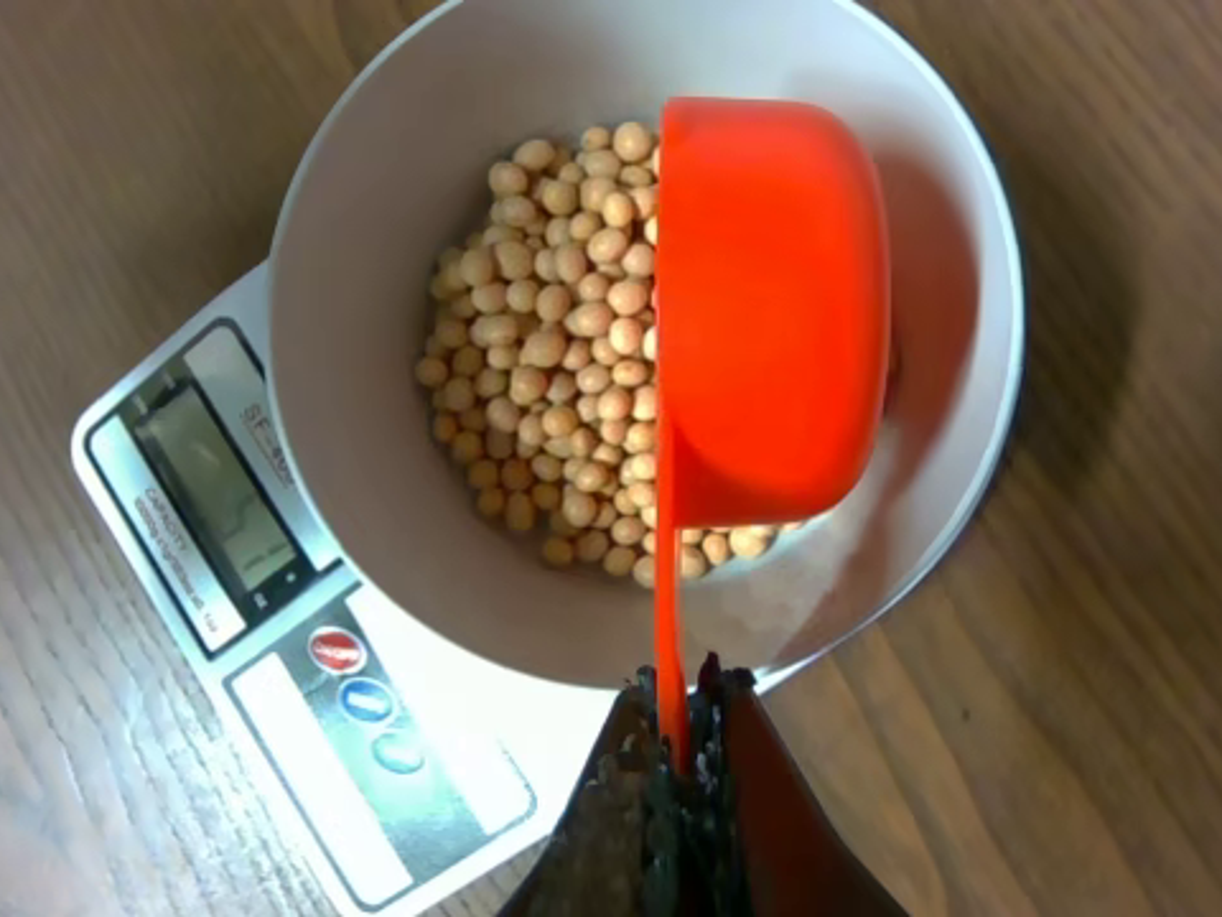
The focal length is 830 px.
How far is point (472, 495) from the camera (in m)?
0.164
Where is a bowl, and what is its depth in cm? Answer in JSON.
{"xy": [502, 72], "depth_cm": 14.6}
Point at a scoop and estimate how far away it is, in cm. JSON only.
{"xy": [775, 253], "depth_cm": 10.0}
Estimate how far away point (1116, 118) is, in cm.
20.2
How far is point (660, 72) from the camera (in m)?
0.150
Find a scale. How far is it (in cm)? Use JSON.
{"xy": [411, 747], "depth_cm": 19.6}
